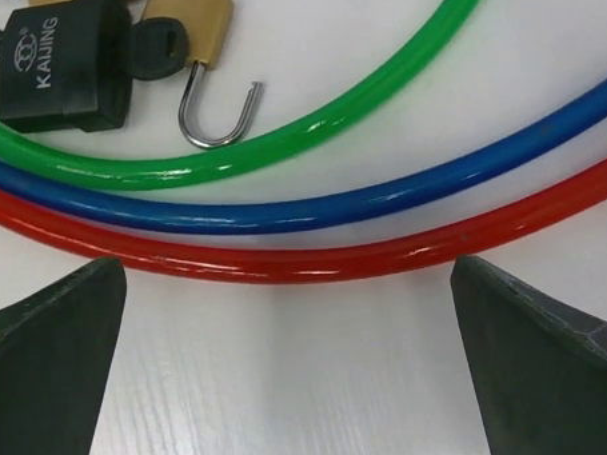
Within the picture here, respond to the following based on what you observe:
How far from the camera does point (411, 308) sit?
212 mm

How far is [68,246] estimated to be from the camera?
0.224 m

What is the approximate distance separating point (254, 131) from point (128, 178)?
5.4 cm

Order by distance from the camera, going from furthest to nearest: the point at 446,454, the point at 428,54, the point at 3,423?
the point at 428,54, the point at 446,454, the point at 3,423

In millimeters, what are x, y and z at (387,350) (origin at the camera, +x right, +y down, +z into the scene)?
(30, 44, 211)

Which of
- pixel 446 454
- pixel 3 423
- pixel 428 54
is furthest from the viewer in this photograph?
pixel 428 54

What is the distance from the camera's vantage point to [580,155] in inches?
8.43

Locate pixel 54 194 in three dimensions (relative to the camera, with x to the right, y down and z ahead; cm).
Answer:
(-10.1, -1.4, 23.1)

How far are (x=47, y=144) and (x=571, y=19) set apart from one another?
0.222 meters

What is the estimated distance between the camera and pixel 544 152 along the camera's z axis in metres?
0.211

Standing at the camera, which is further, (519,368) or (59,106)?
(59,106)

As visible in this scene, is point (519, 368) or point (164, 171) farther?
point (164, 171)

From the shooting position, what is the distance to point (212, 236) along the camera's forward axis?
227 millimetres

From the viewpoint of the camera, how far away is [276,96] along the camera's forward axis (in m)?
0.236

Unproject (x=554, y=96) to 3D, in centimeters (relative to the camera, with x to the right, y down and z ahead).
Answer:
(9.6, -5.0, 22.0)

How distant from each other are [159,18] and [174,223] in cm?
8.4

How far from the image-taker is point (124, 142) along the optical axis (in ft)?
0.790

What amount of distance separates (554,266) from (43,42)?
8.44 inches

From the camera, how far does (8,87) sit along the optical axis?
22.7 cm

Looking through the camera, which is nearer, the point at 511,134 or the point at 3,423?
the point at 3,423

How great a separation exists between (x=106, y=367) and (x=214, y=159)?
10.8cm

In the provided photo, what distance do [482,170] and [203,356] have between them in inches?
4.89

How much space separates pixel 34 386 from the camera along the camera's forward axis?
0.098 meters
